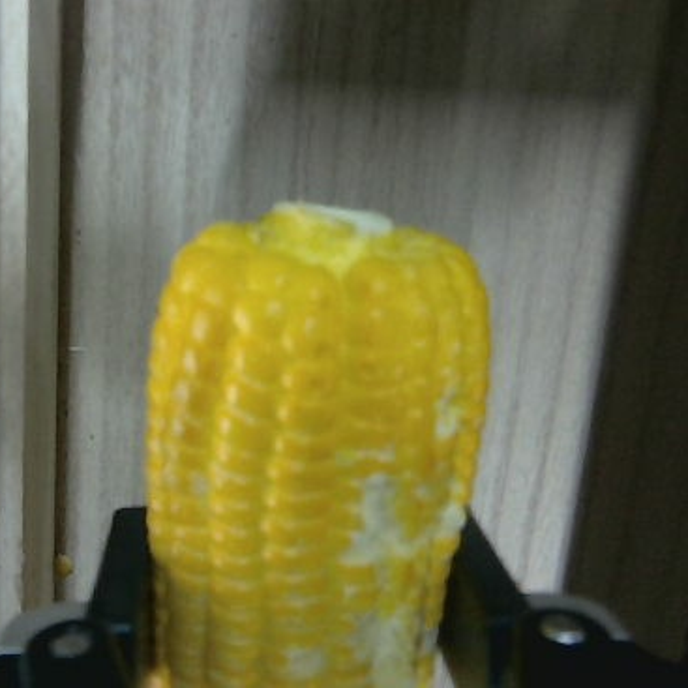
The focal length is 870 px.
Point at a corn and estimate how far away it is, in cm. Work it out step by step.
Position in the image: (321, 340)
Opposite edges: (149, 443), (475, 452)
Span in the image = √((475 - 149)² + (452 - 443)²) = 326 px
Physical span ≈ 4.9 cm
Depth = focal length · physical span / span in the image = 870 · 4.9 / 326 = 13.1 cm
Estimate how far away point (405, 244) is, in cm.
13.3
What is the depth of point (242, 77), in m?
0.199
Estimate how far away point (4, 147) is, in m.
0.161
